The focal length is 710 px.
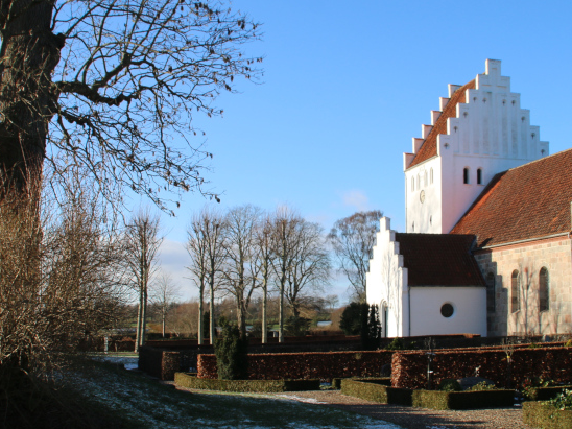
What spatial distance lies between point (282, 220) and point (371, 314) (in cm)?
1958

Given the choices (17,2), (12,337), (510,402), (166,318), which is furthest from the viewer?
(166,318)

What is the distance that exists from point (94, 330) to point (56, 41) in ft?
13.8

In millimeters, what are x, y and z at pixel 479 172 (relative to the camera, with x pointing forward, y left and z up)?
(37421, -10407, 2237)

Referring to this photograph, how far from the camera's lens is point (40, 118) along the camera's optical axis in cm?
909

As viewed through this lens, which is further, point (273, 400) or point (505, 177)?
point (505, 177)

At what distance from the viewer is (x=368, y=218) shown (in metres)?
62.8

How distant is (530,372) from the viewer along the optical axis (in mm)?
14896

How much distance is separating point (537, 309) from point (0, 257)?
23851mm

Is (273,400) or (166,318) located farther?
(166,318)

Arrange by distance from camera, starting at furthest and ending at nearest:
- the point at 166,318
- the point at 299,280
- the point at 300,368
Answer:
the point at 166,318 > the point at 299,280 > the point at 300,368

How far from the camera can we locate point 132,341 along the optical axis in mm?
42600

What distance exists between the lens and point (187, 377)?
63.3 ft

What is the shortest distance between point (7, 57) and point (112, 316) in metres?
3.66

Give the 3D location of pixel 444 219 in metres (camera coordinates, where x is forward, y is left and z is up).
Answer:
(36.51, -8.29, -0.28)

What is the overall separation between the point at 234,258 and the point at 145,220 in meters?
13.6

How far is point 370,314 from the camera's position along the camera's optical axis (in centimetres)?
2728

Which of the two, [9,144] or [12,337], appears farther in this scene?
[9,144]

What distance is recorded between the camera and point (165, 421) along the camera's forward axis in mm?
9745

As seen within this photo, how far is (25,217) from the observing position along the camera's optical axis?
26.0ft

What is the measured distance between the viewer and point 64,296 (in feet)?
26.3

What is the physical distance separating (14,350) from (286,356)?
1237 cm

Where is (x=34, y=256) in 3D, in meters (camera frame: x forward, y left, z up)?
(7.83, 2.72, -0.46)
